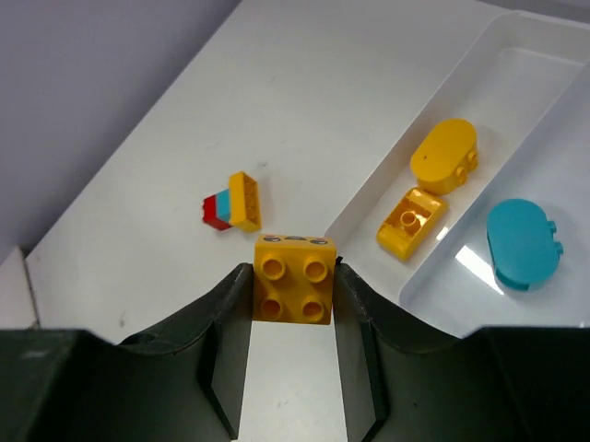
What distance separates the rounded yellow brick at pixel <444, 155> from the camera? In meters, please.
approx. 0.303 meters
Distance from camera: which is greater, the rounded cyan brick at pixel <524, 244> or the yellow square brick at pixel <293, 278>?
the rounded cyan brick
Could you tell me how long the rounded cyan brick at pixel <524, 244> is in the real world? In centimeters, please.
approx. 6.3 centimeters
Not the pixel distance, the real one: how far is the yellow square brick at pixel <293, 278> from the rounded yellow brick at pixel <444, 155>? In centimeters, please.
approx. 22.2 centimeters
